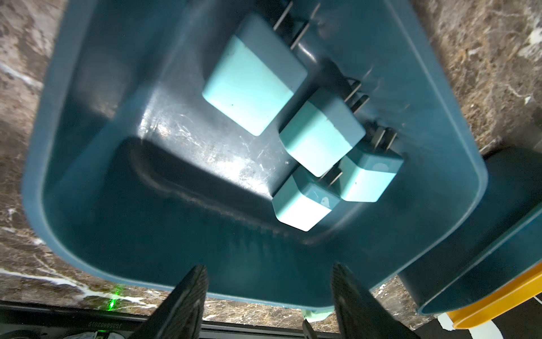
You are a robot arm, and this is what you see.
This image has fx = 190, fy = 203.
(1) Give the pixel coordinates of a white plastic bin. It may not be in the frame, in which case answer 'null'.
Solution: null
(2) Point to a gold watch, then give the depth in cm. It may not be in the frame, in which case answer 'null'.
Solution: null
(3) In which lateral direction, left or right, does the teal bin near (87, 88) sit relative to the gripper? It may not be in the frame, in which case answer 'null'.
Solution: left
